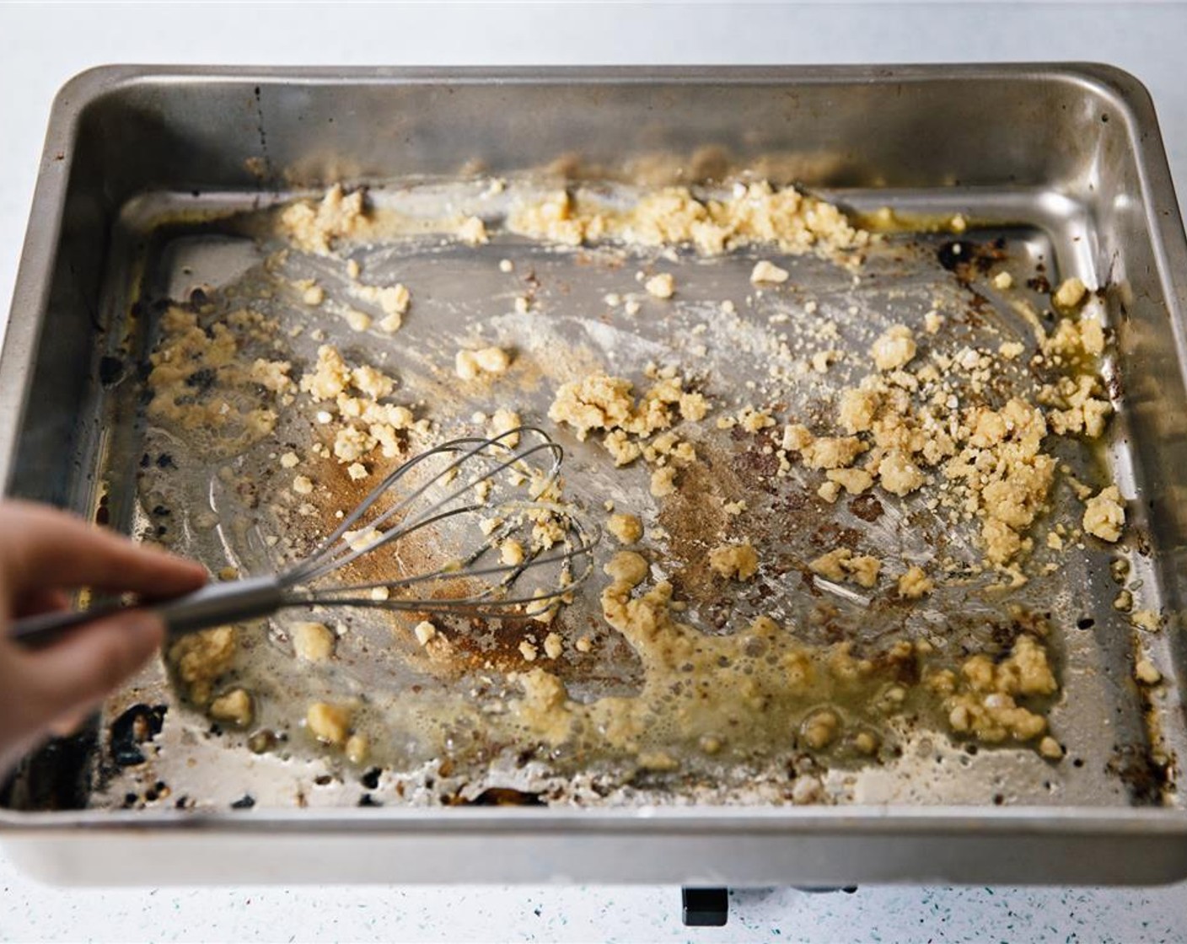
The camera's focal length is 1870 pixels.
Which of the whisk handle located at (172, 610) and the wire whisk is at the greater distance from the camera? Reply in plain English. The wire whisk is further.
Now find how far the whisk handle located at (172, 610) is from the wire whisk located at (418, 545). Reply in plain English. Straight line: 148 mm.
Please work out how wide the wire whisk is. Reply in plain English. I'd estimate 55 mm.
